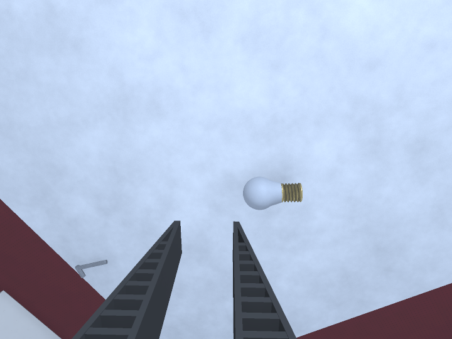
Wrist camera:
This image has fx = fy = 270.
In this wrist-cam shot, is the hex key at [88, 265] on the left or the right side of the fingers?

left

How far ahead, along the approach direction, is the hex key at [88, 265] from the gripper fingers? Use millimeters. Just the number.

267

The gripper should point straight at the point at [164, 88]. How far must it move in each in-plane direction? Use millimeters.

left by 73, up by 58

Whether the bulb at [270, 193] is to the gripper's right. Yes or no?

Yes

